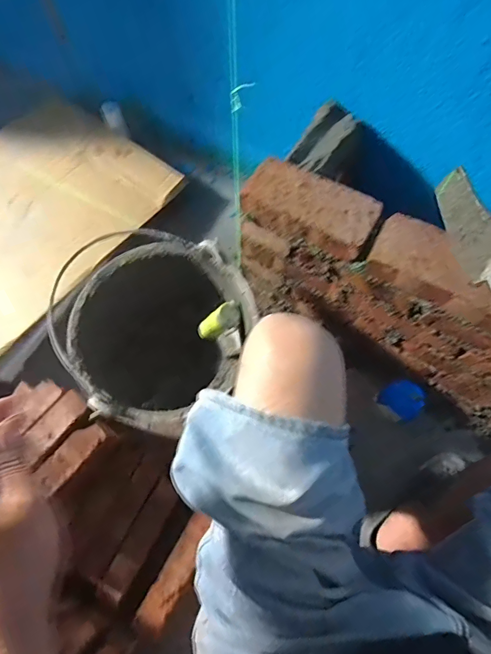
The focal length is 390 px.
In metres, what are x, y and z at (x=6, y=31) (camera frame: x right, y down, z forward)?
(-0.709, -0.877, 1.158)

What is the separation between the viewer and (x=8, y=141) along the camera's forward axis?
3.475 feet

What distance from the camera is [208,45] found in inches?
31.00

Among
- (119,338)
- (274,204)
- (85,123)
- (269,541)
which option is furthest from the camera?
(85,123)

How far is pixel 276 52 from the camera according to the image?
717 mm

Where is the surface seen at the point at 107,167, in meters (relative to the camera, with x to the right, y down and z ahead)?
(-0.353, -0.407, 0.997)

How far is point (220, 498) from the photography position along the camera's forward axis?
351 millimetres

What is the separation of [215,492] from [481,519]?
0.999 feet

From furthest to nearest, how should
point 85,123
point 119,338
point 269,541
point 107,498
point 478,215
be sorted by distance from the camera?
1. point 85,123
2. point 119,338
3. point 107,498
4. point 478,215
5. point 269,541

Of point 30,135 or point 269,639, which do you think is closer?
point 269,639

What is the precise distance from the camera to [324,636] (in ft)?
1.109

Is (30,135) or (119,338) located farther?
(30,135)

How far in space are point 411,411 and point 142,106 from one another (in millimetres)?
948

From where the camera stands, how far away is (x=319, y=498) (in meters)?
0.355

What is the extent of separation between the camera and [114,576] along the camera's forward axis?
635mm

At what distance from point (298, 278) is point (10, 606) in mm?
629

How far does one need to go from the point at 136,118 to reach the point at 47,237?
38.7 cm

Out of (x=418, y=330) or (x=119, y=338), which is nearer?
(x=418, y=330)

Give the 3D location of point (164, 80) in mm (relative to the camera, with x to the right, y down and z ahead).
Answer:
(-187, -572, 904)

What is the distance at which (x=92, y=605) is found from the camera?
63.7 centimetres

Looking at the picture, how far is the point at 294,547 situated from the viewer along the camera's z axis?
33.9cm

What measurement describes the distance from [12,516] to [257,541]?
199mm

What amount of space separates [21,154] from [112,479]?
0.868 metres
